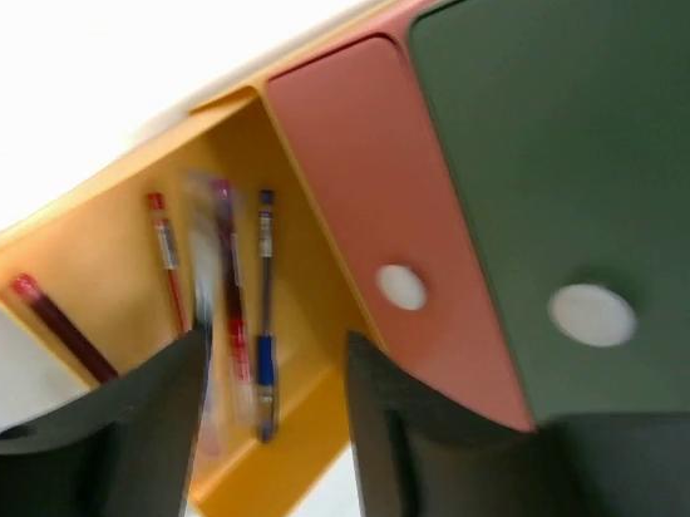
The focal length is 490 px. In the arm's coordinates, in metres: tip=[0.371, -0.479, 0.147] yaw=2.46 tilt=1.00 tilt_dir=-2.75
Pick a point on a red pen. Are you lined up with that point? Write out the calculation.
Red pen: at (156, 198)
Where the gripper would land if lowered straight down: (133, 311)
Gap right in the picture ≈ 0.010 m
Gap up in the picture ≈ 0.056 m
Picture right, in the arm's axes = (cos(yaw), sin(yaw)) = (cos(2.46), sin(2.46)) = (-0.777, 0.630)
Picture up, in the arm's axes = (-sin(yaw), cos(yaw)) = (-0.630, -0.777)
Move = gap right * picture right + gap up * picture up = 0.010 * (-0.777, 0.630) + 0.056 * (-0.630, -0.777) = (-0.043, -0.037) m
Target = tip + move = (0.371, -0.479) + (-0.043, -0.037) = (0.328, -0.516) m
Length of the move = sqrt((-0.043)^2 + (-0.037)^2) = 0.057 m
Lined up (within 0.02 m)? 0.057 >= 0.02, so no
